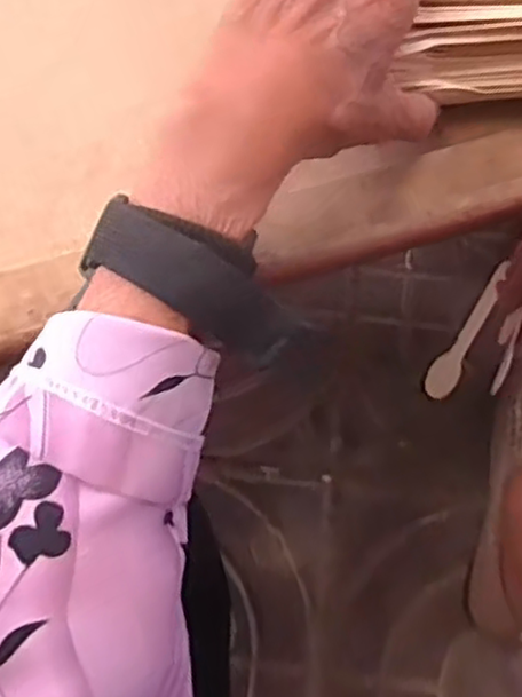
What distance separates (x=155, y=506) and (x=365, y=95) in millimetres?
163

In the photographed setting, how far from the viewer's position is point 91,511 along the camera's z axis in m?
0.249

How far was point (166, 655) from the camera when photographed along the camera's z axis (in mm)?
275

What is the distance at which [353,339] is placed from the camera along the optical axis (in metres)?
0.772

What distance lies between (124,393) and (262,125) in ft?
0.323

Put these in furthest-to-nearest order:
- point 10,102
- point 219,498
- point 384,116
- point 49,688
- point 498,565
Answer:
point 219,498 → point 498,565 → point 10,102 → point 384,116 → point 49,688

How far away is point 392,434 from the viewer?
2.502ft

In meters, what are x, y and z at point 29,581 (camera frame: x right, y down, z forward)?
(-0.064, 0.062, 0.242)

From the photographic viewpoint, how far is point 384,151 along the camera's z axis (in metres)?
0.356

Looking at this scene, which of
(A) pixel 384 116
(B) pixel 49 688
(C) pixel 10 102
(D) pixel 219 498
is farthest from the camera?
(D) pixel 219 498

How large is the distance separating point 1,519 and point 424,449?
1.844 feet

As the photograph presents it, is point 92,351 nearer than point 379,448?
Yes

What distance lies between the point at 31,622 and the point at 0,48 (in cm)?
27.5

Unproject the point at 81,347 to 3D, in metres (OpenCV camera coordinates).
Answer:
(-0.056, -0.002, 0.258)

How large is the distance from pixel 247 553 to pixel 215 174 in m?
0.539

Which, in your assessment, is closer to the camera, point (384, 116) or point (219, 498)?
point (384, 116)

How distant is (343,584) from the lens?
74.4cm

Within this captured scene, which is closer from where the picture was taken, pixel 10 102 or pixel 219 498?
pixel 10 102

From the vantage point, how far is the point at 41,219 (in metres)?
0.366

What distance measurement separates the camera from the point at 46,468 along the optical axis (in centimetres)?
25.2

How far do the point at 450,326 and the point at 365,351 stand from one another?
0.089 metres

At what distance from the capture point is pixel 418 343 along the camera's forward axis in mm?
768

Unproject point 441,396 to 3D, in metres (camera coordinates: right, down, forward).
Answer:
(0.172, 0.041, 0.757)
